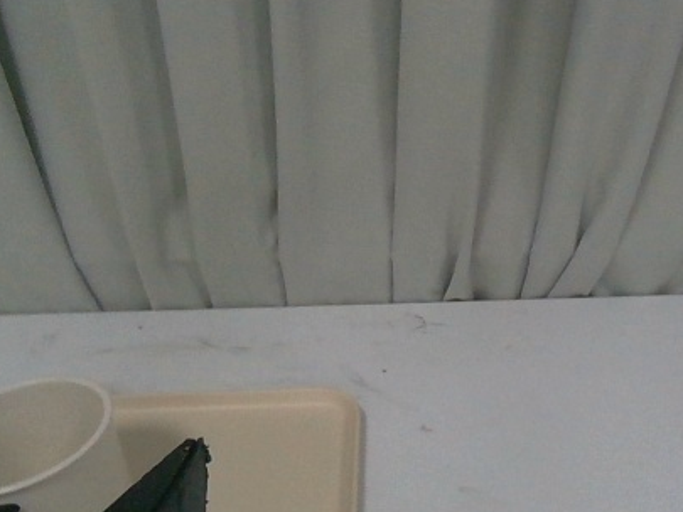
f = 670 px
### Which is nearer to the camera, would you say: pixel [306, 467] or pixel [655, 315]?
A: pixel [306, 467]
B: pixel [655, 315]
A

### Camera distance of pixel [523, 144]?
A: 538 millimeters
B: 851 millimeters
A

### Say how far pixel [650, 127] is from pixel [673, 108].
23 millimeters

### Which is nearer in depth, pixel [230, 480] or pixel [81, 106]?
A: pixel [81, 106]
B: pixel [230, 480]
B

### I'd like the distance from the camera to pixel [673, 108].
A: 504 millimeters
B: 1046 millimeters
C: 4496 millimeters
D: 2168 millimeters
A

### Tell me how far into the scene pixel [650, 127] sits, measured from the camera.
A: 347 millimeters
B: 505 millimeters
B

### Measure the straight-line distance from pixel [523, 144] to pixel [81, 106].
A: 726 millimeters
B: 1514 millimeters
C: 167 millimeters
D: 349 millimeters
D

